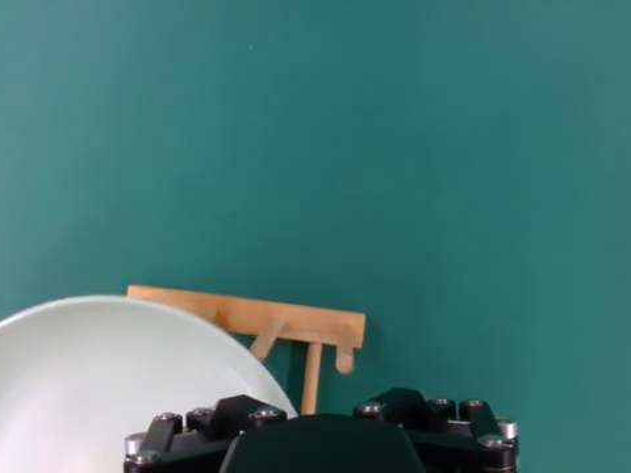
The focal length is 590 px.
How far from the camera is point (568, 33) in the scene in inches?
14.38

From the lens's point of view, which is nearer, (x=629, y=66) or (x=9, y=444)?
(x=9, y=444)

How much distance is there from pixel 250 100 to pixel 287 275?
4.48 inches

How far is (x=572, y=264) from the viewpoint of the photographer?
37.1 cm

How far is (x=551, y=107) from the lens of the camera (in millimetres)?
368

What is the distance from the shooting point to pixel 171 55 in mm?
382

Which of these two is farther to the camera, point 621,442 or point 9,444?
point 621,442

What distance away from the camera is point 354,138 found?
1.235 feet

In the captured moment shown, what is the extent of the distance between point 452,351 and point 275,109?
192mm

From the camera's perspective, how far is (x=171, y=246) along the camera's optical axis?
387 millimetres

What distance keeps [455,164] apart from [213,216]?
0.158 metres

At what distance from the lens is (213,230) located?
0.385 m

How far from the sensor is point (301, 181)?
380 millimetres

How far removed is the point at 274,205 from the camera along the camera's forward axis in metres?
0.381

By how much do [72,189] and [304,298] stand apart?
0.166m

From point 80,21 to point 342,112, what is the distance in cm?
17.6

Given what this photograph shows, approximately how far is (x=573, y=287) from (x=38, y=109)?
35.9 cm

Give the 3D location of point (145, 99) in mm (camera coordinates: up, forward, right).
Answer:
(88, 384, -109)

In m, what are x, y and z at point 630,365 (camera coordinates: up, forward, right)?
(-0.082, 0.371, 0.198)

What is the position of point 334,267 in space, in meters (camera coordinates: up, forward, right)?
(-0.020, 0.381, 0.012)

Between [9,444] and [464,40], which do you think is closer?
[9,444]
